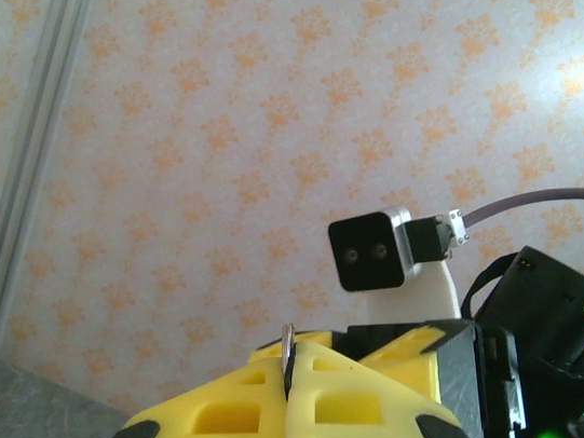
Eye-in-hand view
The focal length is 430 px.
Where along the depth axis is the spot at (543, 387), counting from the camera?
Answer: Approximately 24.9 cm.
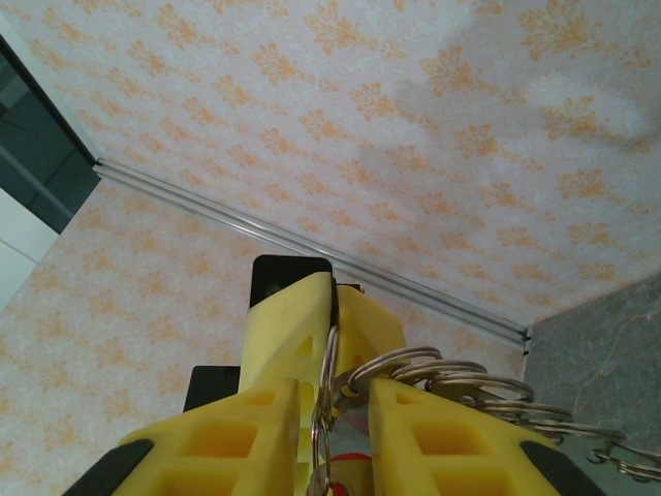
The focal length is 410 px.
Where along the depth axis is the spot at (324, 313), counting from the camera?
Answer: Approximately 10.2 cm.
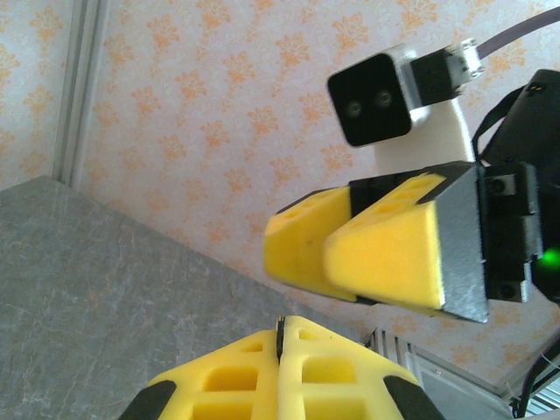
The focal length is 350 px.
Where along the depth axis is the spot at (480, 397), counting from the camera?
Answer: Approximately 66.4 cm.
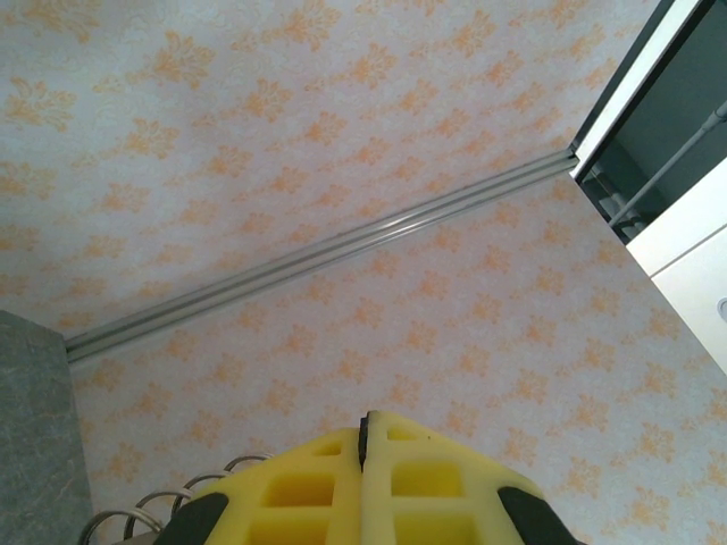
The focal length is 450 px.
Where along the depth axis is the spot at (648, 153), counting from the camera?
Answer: Approximately 236.0 cm.
